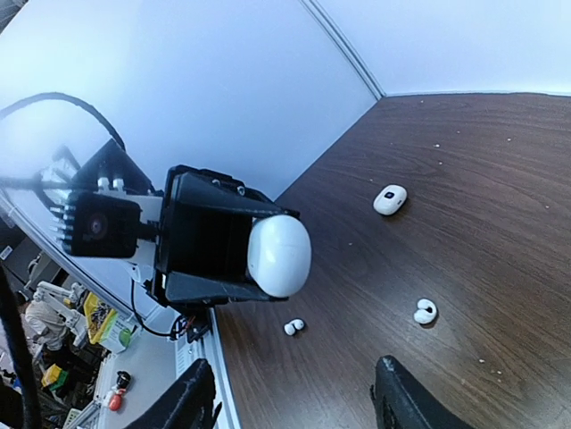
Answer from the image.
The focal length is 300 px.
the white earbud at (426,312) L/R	Right
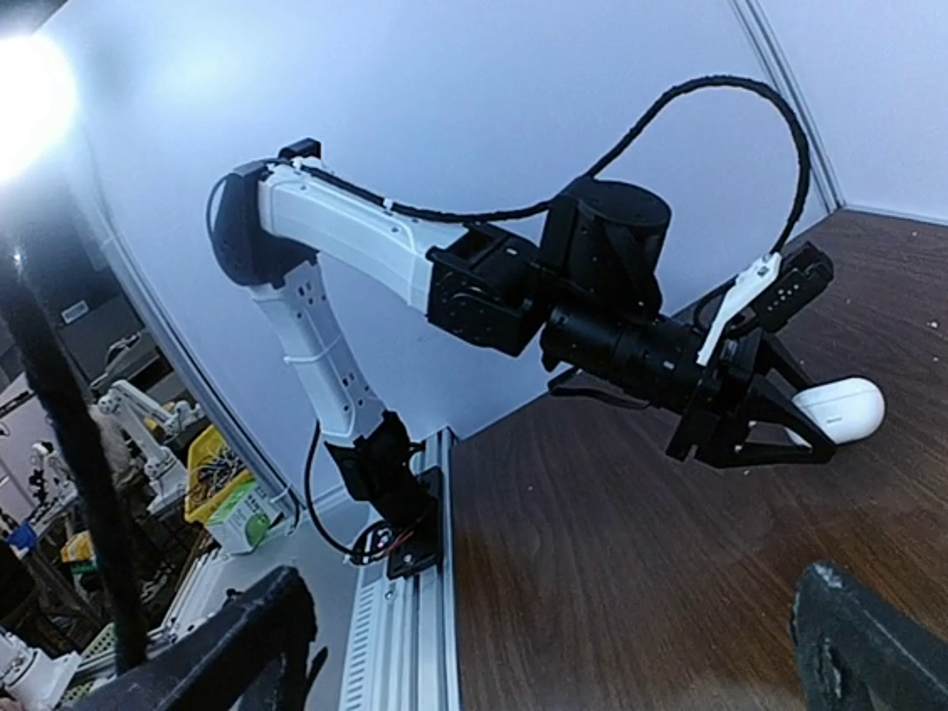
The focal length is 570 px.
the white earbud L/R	Right
